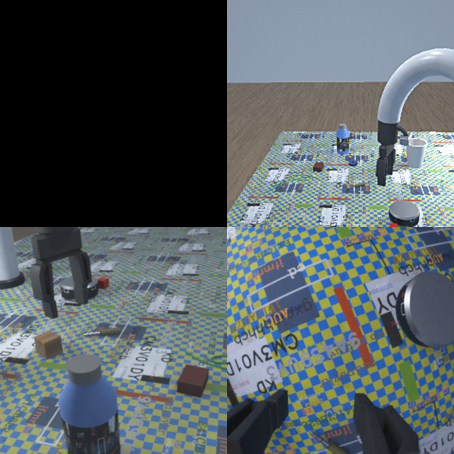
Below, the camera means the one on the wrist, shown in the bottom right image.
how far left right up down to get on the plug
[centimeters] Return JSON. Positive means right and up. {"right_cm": 0.8, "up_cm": -6.9}
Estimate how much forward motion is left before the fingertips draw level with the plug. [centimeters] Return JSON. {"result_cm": 3.1}
